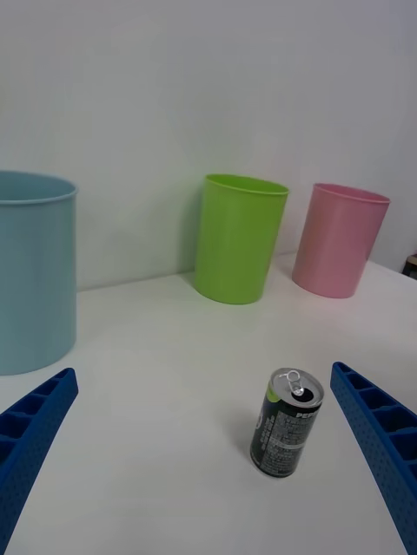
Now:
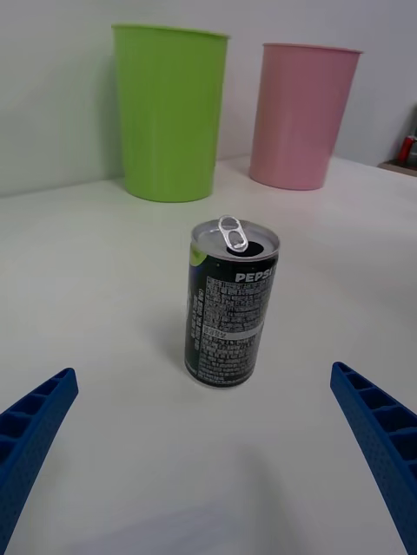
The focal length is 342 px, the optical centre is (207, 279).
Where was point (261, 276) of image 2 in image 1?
[312, 415]
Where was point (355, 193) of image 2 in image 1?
[382, 305]
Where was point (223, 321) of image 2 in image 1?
[284, 437]
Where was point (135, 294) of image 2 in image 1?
[211, 392]
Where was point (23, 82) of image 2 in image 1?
[135, 210]
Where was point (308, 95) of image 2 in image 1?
[347, 230]
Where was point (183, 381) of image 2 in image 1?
[250, 468]
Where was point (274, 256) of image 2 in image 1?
[320, 404]
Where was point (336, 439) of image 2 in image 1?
[352, 527]
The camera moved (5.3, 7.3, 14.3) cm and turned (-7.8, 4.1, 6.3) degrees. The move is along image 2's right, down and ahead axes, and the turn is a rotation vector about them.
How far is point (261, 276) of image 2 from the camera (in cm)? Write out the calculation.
In image 1: (312, 415)
Lens distortion: small
Corrected for the turn = (312, 415) rotated by (7.8, -4.1, -6.3) degrees = (293, 351)
Disparity in y = 351 - 276 = 75 px
Pixels from centre = 351 - 279 = 72 px
Depth = (focal length * move down - pixels from centre * move ahead) / disparity = (342 * 7.3 - 72 * 14.3) / 75 = (2496.6 - 1029.6) / 75 = 1467 / 75 = 19.6 cm
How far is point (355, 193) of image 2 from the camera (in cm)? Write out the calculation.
In image 1: (382, 305)
Lens distortion: small
Corrected for the turn = (382, 305) rotated by (7.8, -4.1, -6.3) degrees = (352, 241)
Disparity in y = 241 - 193 = 48 px
Pixels from centre = 241 - 279 = -38 px
Depth = (focal length * move down - pixels from centre * move ahead) / disparity = (342 * 7.3 - (-38) * 14.3) / 48 = (2496.6 - (-543.4)) / 48 = 3040 / 48 = 63.3 cm
